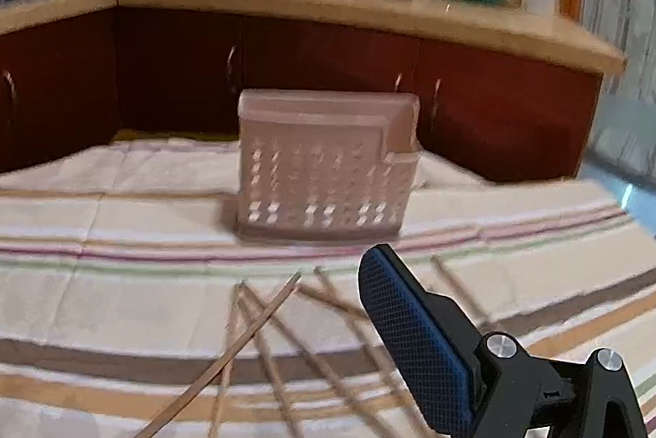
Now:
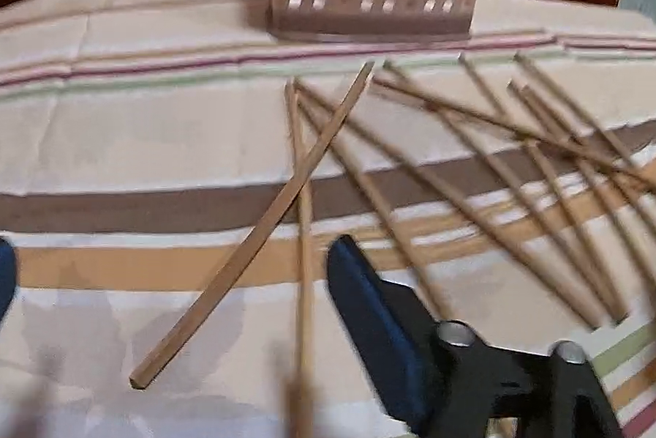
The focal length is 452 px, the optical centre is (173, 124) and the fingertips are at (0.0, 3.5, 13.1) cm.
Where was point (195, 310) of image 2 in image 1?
[146, 430]
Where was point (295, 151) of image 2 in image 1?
[229, 337]
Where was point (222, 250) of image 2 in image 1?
[168, 397]
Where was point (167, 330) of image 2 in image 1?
out of view
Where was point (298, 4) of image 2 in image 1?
[255, 219]
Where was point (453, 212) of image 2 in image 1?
[329, 387]
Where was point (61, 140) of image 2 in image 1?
[71, 309]
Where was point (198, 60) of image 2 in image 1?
[177, 255]
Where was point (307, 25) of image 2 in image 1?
[263, 232]
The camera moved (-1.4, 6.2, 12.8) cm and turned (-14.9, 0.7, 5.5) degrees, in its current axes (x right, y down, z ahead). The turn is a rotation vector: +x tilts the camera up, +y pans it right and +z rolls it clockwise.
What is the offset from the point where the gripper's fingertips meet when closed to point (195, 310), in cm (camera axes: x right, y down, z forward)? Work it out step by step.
Same point in image 1: (146, 430)
Lens distortion: large, but it has little effect on this depth
Without the rotation = (146, 430) rotated by (14.9, -0.7, -5.5) degrees = (165, 283)
Shift in x = 165 − 195 = -30 px
Pixels from centre = 165 − 173 = -8 px
Depth = (focal length × move right − pixels from centre × move ahead) ÷ shift = (452 × (-1.4) − (-8) × 12.8) ÷ (-30) = (-632.8 − (-102.4)) ÷ (-30) = -530.4 ÷ (-30) = 17.7 cm
Right of the camera ≈ 0.9 cm
Down from the camera ≈ 7.8 cm
Offset = (right, down, depth) − fingertips = (0.9, 7.8, 17.7) − (0.0, 3.5, 13.1) = (0.9, 4.3, 4.6) cm
Between the fingers? no
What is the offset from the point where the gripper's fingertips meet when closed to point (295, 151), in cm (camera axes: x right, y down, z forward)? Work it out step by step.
Same point in image 1: (229, 337)
Lens distortion: too large to triangulate
Depth ≈ 24.7 cm
Right of the camera = (x − centre x) × depth ÷ focal length = (295 − 173) × 24.7 ÷ 452 = 6.7 cm
Down from the camera = (y − centre y) × depth ÷ focal length = (151 − 124) × 24.7 ÷ 452 = 1.5 cm
Offset = (right, down, depth) − fingertips = (6.7, 1.5, 24.7) − (0.0, 3.5, 13.1) = (6.7, -2.0, 11.6) cm
Between the fingers? no
